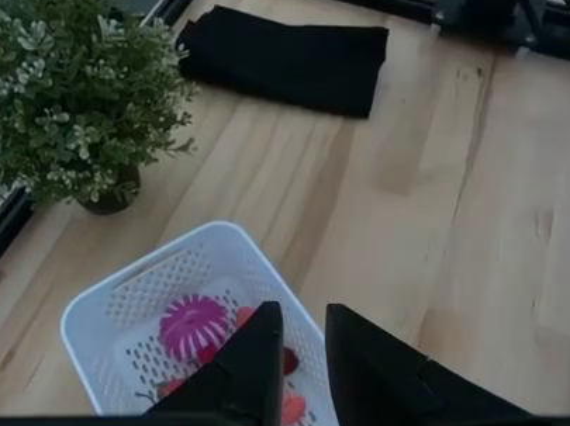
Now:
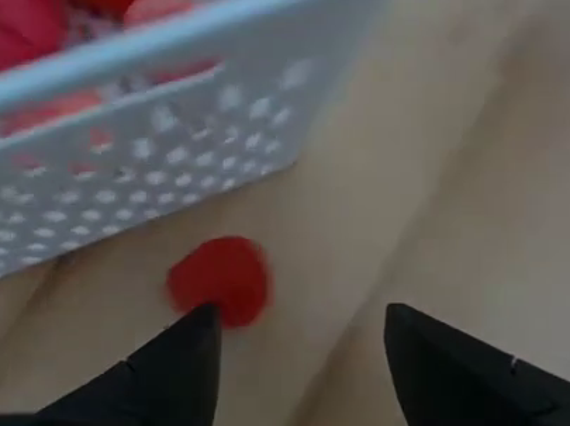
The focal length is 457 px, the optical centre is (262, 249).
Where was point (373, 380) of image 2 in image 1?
out of view
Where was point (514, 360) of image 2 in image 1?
on the gripper
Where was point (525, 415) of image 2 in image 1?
on the gripper
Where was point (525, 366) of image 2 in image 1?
on the gripper
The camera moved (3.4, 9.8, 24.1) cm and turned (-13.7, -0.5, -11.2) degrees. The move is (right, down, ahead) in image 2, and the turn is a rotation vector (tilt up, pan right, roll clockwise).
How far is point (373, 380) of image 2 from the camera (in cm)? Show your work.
Same point in image 1: out of view, so can't triangulate
Estimated depth: about 12.8 cm
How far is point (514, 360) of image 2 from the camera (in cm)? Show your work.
Same point in image 1: it moves with the camera, so can't triangulate
Estimated depth: about 7.5 cm
